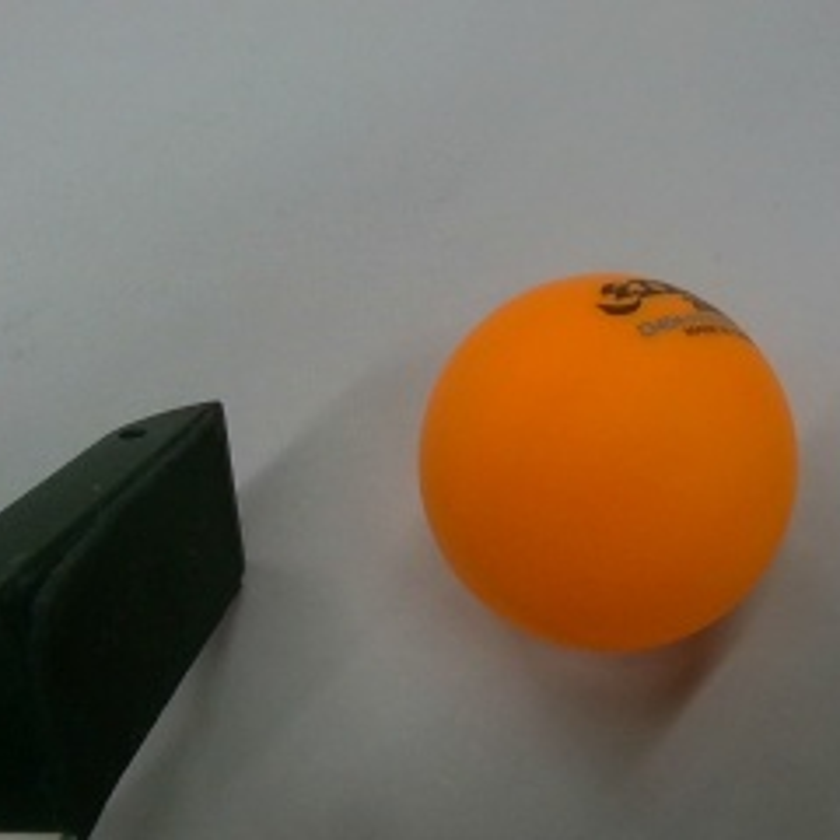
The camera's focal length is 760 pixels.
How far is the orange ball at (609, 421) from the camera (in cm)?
7.5
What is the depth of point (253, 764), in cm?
8.6
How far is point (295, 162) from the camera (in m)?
0.13
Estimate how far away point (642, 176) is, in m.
0.13
